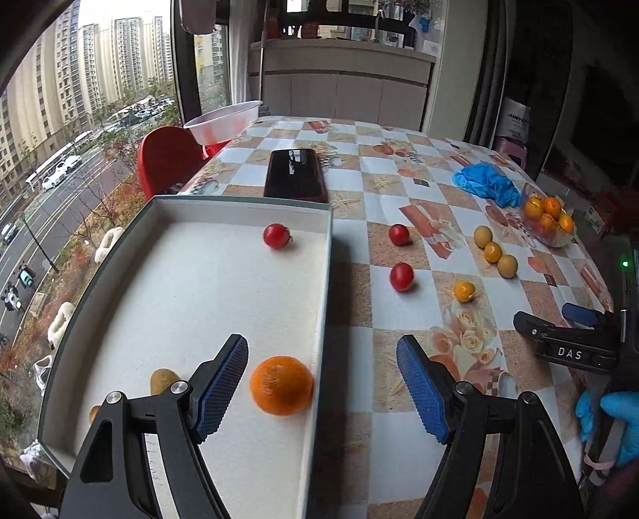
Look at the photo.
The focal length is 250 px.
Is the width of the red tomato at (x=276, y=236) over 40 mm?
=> No.
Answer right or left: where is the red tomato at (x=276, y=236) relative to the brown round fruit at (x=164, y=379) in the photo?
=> right
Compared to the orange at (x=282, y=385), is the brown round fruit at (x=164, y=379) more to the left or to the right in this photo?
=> left
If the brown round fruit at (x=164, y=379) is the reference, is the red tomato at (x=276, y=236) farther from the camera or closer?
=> farther
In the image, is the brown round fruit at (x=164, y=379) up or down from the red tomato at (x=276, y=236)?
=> down
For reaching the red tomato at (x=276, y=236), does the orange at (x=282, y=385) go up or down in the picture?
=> up
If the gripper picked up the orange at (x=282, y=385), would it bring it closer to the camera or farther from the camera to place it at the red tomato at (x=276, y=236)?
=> farther
